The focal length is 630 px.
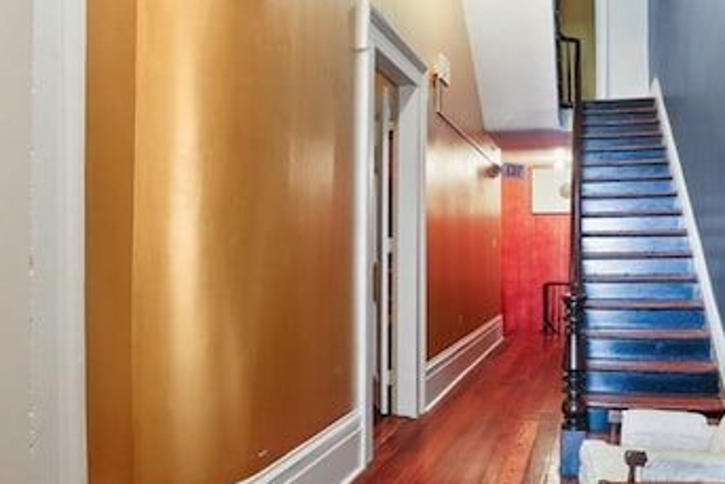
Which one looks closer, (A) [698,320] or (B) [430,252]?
(A) [698,320]

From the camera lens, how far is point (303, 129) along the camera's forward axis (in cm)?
282

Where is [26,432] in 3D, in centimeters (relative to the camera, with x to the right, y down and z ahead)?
(-89, 52, 182)

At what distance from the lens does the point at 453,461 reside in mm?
3394

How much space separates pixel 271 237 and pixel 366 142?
113 cm

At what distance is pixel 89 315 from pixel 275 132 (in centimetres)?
99

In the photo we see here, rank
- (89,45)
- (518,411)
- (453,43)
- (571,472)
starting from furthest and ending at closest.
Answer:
(453,43), (518,411), (571,472), (89,45)

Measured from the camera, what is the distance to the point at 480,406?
4568mm

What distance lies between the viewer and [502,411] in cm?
443

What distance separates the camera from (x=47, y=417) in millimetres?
1838

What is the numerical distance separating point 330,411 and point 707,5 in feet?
10.2

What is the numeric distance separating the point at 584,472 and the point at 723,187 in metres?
1.88

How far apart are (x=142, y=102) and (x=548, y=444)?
2.84m

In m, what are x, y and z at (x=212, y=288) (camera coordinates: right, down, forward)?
(-0.50, 0.16, 2.24)

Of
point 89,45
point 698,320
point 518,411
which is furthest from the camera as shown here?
point 518,411

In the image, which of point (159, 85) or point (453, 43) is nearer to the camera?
point (159, 85)

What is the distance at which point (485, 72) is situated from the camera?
264 inches

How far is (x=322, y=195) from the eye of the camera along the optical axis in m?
3.01

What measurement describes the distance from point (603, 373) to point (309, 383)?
1633 mm

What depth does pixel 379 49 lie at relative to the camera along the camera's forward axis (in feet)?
12.4

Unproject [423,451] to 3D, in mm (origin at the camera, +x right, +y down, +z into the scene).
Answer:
(364, 1221, 3589)

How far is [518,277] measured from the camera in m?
9.08

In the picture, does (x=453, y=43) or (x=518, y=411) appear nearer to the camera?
(x=518, y=411)
